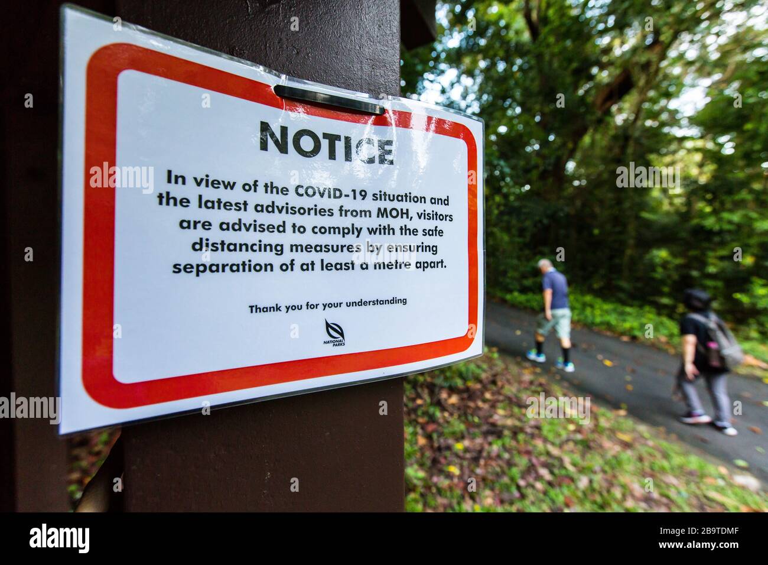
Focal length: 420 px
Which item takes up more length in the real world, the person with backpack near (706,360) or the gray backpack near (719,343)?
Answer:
the person with backpack
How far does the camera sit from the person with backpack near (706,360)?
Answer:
425 cm
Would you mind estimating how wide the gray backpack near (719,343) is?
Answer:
35 cm
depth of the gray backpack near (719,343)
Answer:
414 cm
